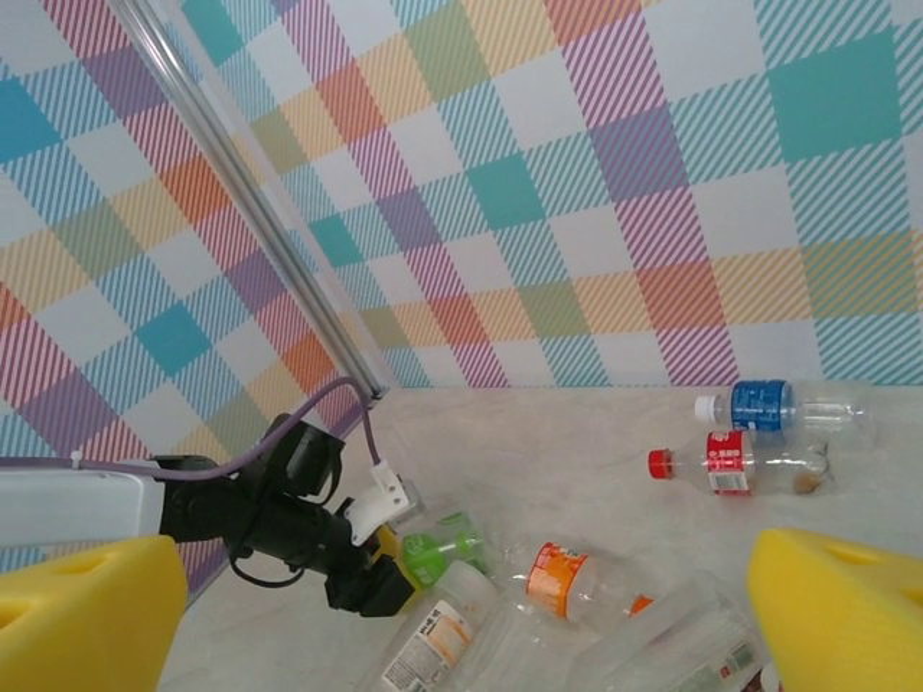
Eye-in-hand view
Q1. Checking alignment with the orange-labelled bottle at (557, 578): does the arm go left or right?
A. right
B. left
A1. A

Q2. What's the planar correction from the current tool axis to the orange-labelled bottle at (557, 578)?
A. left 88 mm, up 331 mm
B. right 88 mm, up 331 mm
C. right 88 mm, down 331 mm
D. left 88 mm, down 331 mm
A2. C

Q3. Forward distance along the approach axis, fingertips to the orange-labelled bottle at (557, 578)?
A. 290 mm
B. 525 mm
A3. A

